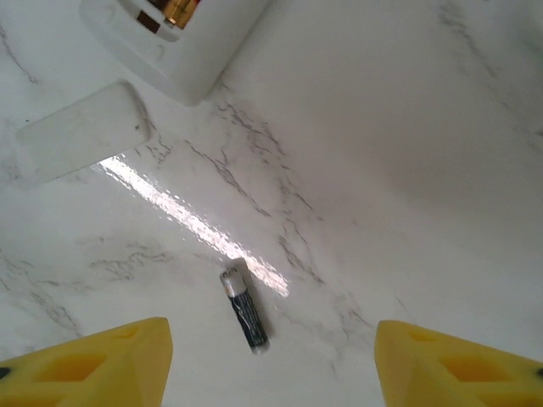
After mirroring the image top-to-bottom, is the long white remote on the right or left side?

left

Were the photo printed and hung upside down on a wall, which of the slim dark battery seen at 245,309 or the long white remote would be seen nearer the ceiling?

the slim dark battery

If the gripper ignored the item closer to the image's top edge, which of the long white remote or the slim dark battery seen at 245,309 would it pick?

the slim dark battery

